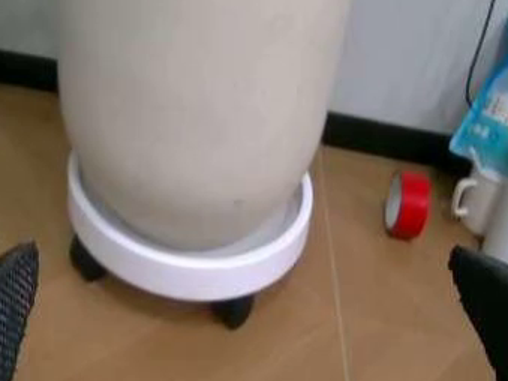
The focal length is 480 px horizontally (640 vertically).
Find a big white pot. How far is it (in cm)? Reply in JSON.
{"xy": [189, 53], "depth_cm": 50.3}
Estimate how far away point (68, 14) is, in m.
0.575
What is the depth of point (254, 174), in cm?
58.9
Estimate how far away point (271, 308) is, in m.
0.761
